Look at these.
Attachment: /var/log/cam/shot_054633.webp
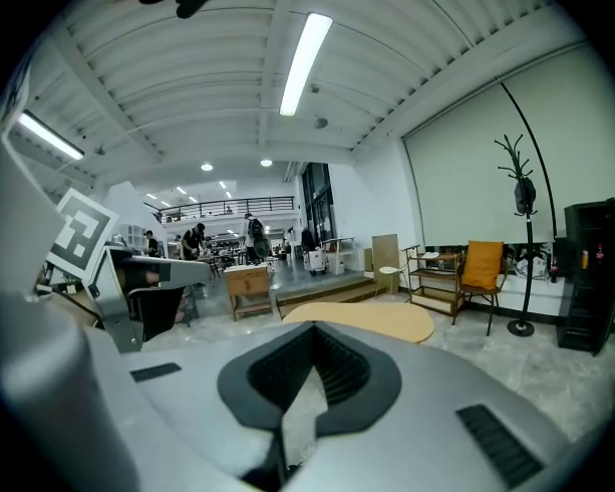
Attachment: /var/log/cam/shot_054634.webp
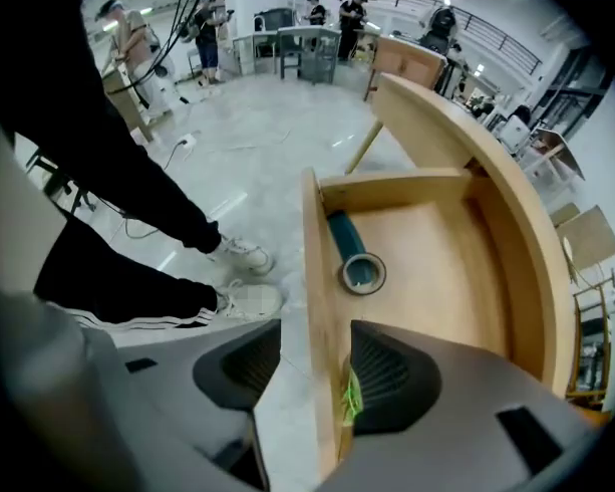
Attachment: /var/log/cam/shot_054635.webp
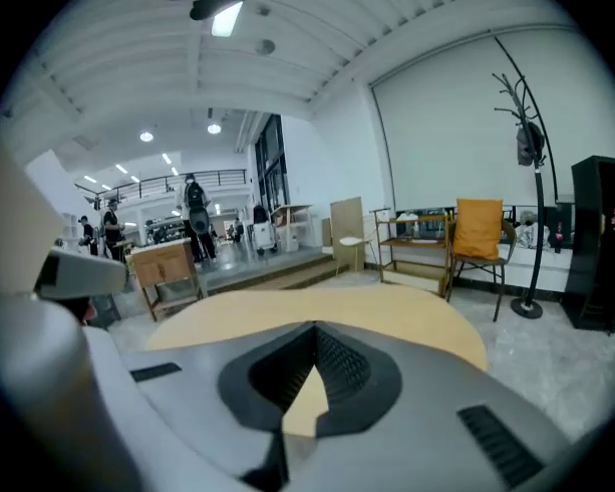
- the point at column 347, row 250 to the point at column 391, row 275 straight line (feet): 3
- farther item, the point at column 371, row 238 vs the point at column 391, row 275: point at column 371, row 238
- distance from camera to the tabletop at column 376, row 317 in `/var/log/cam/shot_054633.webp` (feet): 3
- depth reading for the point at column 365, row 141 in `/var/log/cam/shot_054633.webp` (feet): 8
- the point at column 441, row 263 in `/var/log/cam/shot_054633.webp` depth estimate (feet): 6
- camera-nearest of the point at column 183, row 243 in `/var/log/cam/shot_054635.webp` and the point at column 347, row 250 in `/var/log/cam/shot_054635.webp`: point at column 183, row 243 in `/var/log/cam/shot_054635.webp`
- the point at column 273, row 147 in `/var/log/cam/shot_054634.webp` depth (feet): 2
